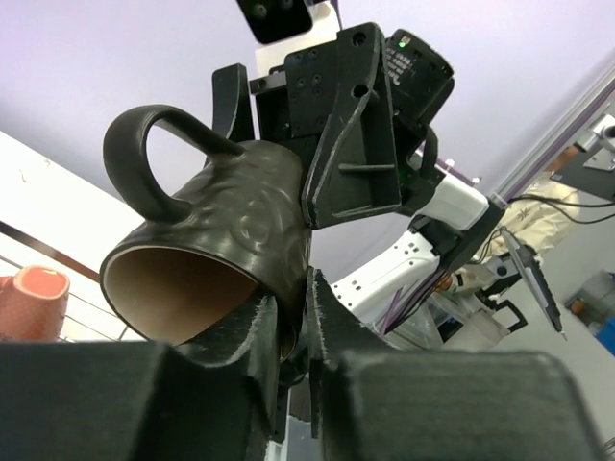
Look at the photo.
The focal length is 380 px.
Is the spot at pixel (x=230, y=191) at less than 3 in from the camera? No.
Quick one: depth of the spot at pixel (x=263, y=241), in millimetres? 117 mm.
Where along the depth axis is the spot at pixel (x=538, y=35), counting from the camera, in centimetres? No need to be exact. 64 cm.
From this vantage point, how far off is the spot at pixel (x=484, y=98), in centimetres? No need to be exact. 68 cm.
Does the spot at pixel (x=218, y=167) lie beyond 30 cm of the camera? No.
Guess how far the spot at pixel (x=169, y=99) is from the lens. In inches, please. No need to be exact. 27 in.
